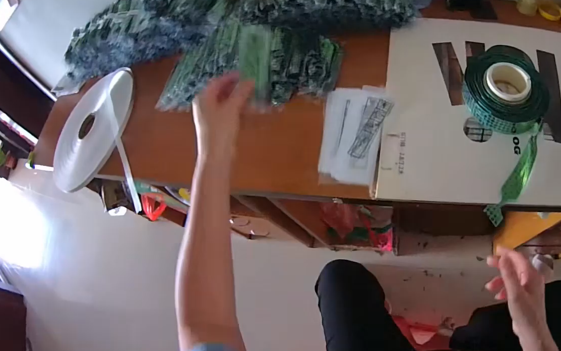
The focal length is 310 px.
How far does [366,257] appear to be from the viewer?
108.1 centimetres

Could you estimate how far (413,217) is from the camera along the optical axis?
1.027m

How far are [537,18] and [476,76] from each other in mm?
282

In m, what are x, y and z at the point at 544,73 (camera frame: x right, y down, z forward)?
(0.444, -0.182, 0.367)

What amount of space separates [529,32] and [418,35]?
0.782 feet

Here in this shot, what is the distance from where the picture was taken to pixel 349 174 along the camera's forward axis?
1.421ft

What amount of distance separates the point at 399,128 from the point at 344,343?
40.7 centimetres

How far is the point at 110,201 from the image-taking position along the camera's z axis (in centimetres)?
122.1

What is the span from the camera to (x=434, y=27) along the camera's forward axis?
0.484 metres

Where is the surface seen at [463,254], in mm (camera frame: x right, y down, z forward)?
(665, 304, 973)

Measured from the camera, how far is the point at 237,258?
3.532 ft

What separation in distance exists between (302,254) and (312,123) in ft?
2.556

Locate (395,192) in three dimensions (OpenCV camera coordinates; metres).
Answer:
(0.153, 0.023, 0.394)

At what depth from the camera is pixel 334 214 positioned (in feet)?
2.947

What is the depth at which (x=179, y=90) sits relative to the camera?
23.14 inches

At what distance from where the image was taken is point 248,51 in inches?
16.79

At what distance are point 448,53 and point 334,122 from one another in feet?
0.799

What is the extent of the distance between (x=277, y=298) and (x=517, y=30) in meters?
1.047
